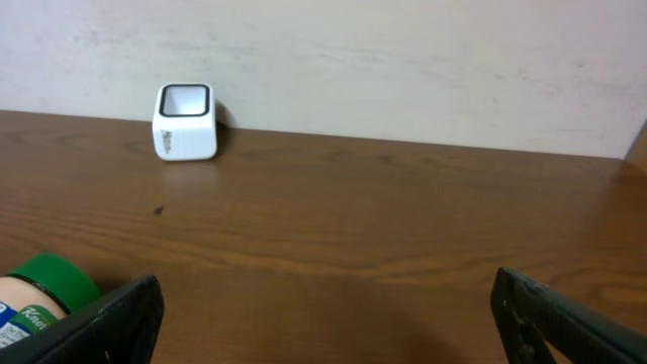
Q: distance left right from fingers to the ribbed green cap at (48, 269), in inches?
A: 7.4 inches to the left, more or less.
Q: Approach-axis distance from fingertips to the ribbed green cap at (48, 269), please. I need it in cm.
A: 10.4 centimetres along the approach axis.
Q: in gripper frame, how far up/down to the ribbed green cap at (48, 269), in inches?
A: You'd move 3.0 inches down.
